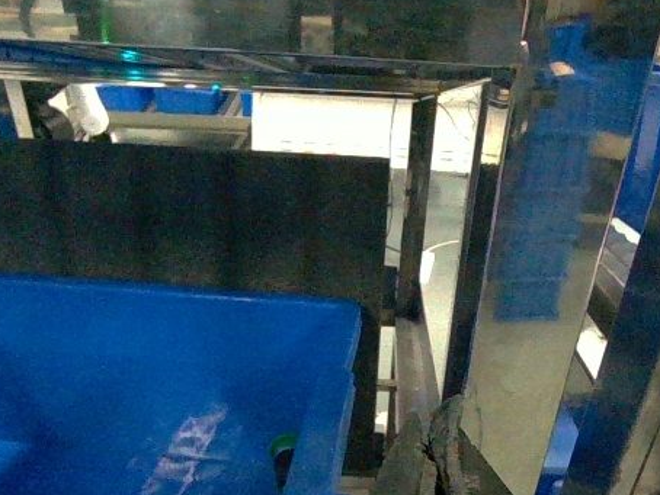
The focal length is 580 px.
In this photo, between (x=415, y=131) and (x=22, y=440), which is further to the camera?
(x=415, y=131)

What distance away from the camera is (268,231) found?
0.470m

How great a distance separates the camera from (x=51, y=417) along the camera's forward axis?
0.535m

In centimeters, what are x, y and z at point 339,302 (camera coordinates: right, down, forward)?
(0.7, 4.4, 46.1)

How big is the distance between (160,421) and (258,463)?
0.095 meters

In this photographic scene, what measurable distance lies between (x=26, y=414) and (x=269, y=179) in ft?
1.045

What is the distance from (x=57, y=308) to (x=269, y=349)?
0.588ft

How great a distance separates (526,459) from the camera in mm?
269

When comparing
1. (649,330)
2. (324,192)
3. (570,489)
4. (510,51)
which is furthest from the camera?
(324,192)

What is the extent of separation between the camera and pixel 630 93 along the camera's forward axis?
19.9cm

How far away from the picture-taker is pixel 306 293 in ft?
1.571

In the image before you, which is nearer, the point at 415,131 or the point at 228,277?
the point at 228,277

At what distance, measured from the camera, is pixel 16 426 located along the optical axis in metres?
0.543

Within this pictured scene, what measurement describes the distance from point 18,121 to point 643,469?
0.964 metres

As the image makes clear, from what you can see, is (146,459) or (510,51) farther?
(146,459)

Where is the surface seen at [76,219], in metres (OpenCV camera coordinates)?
(-0.206, -0.021, 0.491)

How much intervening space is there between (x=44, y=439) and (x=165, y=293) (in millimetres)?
205

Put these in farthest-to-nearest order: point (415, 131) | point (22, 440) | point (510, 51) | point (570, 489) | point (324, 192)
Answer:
point (415, 131) > point (22, 440) > point (324, 192) > point (570, 489) > point (510, 51)

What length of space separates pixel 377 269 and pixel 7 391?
1.150 ft

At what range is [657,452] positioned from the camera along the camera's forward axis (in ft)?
0.815

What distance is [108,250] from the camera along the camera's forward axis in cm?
49.4

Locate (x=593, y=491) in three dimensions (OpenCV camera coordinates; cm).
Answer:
(13.4, 12.5, 27.8)

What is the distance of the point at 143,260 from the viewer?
49.2 centimetres
